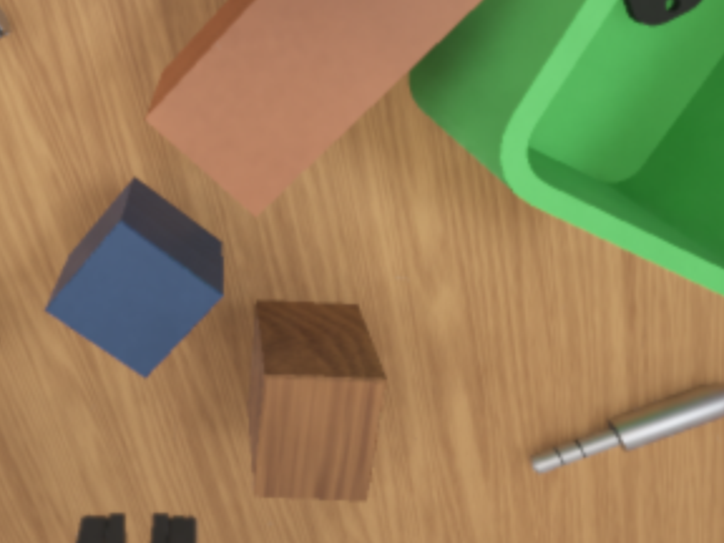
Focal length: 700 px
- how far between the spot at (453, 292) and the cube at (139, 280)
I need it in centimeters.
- It's about 10.7 cm.
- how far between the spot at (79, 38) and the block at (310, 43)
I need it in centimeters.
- It's about 8.0 cm.
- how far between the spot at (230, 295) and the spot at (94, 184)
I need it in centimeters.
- It's about 5.7 cm.
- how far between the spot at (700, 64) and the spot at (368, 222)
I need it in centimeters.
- It's about 10.3 cm.
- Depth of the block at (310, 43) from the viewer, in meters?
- Its depth is about 0.143 m.
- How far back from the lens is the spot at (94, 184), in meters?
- The depth is 0.201 m.
